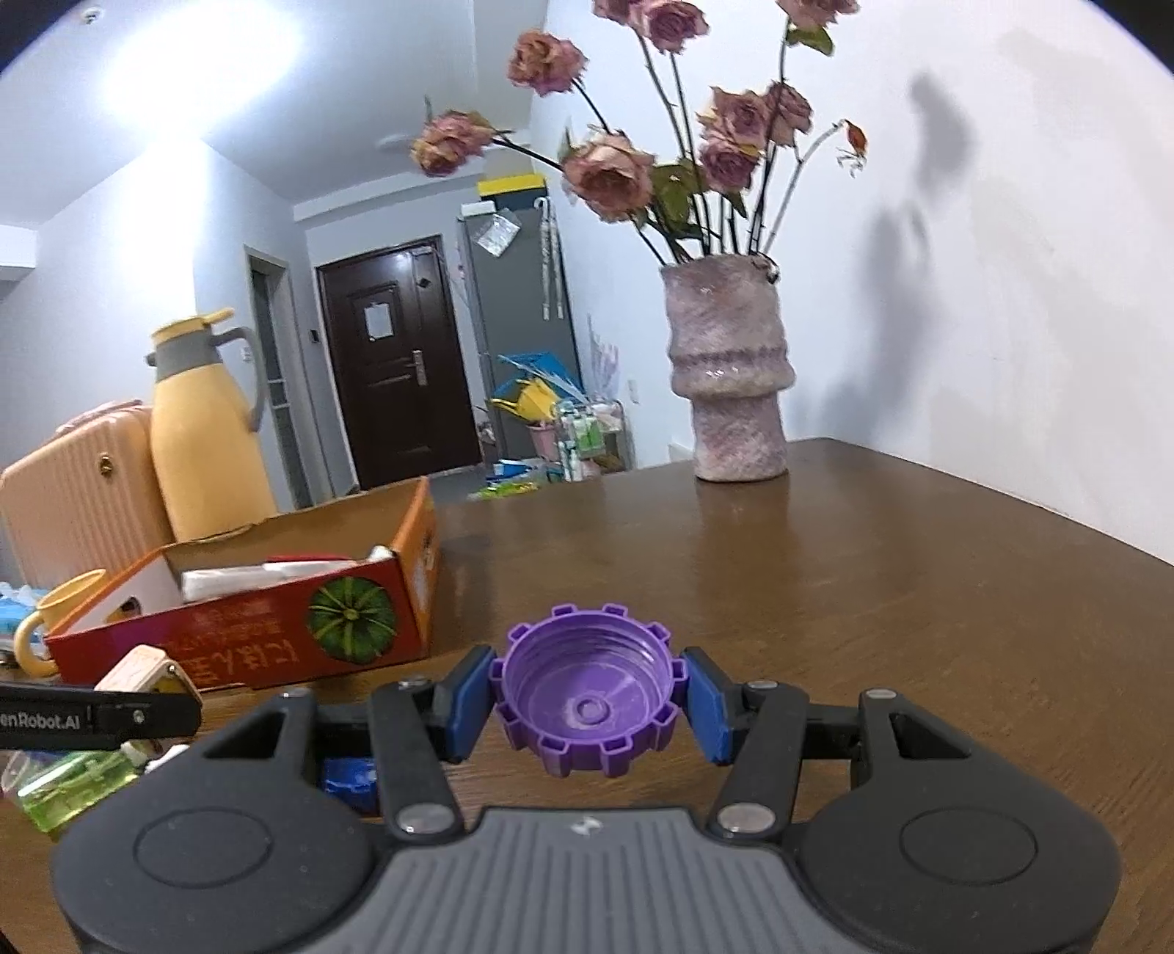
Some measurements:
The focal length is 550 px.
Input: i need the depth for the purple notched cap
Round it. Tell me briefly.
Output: From where the picture was taken, the purple notched cap is about 14 centimeters away.
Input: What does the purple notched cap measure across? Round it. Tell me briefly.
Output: The purple notched cap is approximately 4 centimeters in width.
